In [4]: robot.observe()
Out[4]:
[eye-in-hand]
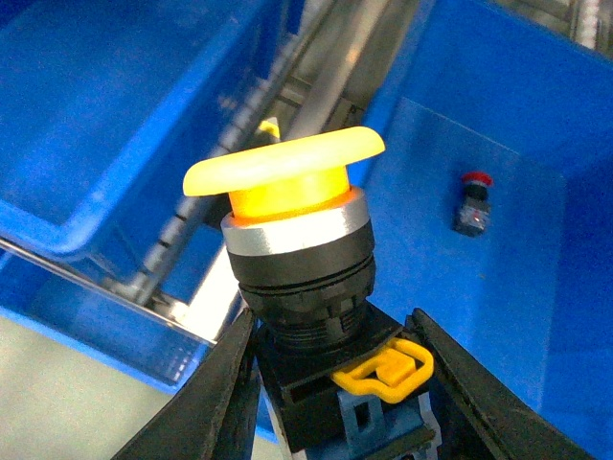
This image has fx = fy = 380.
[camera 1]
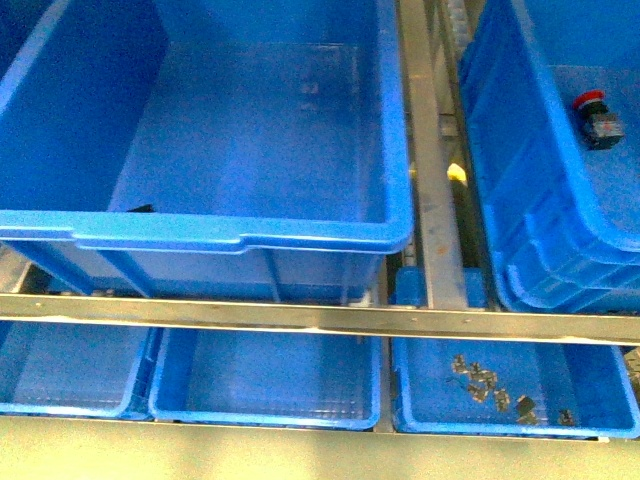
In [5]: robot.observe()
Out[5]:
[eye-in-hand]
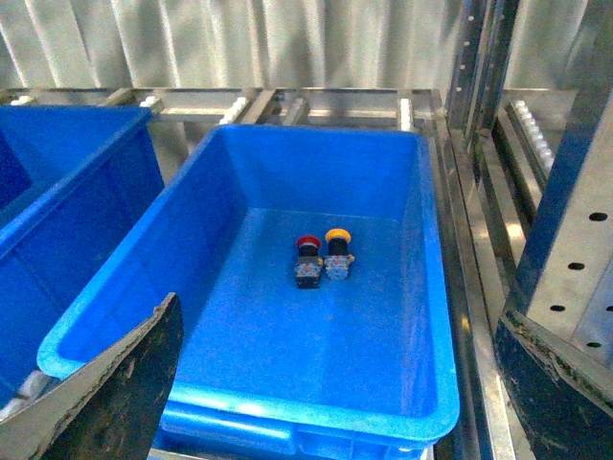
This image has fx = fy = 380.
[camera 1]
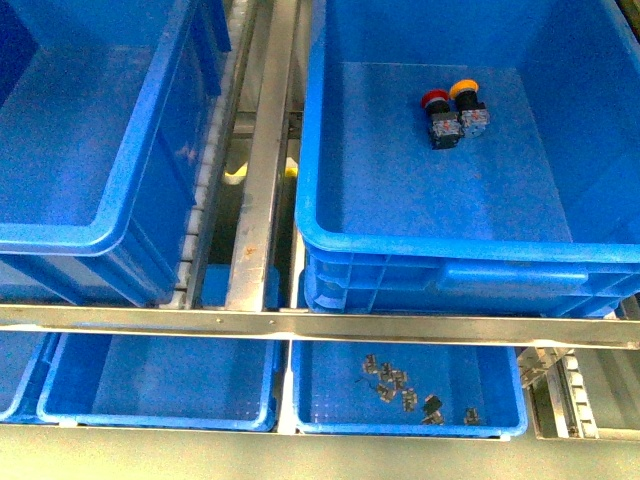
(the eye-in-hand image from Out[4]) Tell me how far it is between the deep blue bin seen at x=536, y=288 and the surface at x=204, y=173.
The distance is about 494 millimetres.
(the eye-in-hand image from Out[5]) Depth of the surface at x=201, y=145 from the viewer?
Close to 584 millimetres.
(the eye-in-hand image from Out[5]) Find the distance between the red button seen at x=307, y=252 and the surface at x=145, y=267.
Around 254 millimetres.
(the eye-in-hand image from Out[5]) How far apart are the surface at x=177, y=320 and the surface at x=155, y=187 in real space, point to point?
It's about 713 millimetres.
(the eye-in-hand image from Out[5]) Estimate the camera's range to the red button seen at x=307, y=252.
About 602 millimetres.
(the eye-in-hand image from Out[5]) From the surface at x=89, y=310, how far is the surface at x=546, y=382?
They're about 361 millimetres apart.
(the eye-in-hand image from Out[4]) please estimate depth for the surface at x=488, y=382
It's about 71 millimetres away.
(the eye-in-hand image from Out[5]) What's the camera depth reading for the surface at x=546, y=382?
80 millimetres, roughly.
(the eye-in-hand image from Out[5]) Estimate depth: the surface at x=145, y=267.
Roughly 425 millimetres.
